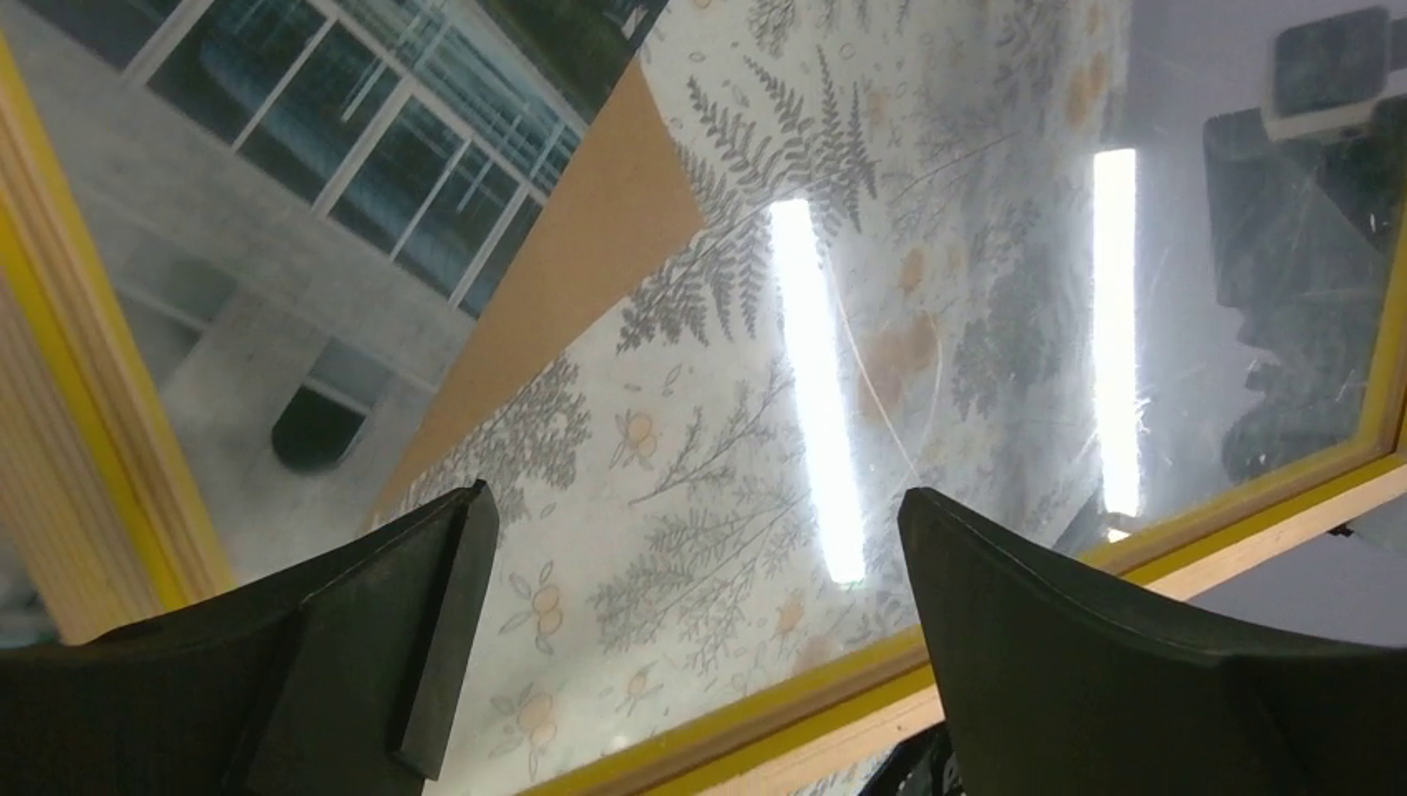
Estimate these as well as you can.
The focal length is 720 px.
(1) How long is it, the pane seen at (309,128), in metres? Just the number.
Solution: 0.034
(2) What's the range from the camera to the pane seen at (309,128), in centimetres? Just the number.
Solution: 14.7
